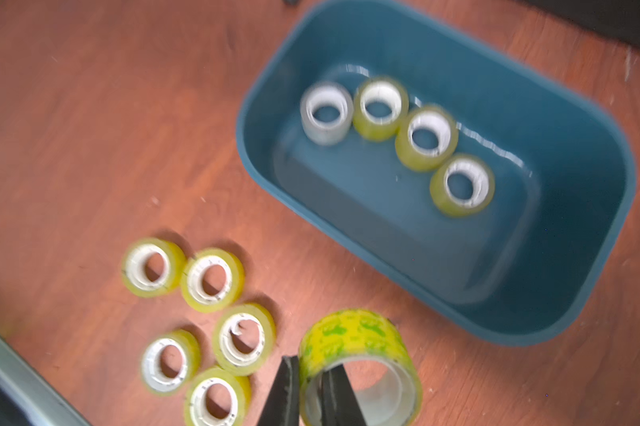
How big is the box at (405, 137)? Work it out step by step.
True size ~ 24.7 cm
Edge pixels: (274, 55), (604, 264)
Size in the image = sqrt((604 - 274)**2 + (264 - 55)**2) = 391 px
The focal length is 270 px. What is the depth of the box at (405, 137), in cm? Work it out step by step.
Distance from the camera = focal length * true size / size in the image = 270 * 24.7 / 391 = 17.1 cm
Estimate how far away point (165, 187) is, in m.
0.250
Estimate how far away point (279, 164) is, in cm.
24.5
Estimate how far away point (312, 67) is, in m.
0.237
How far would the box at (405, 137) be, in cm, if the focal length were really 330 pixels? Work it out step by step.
Distance from the camera = focal length * true size / size in the image = 330 * 24.7 / 391 = 20.8 cm
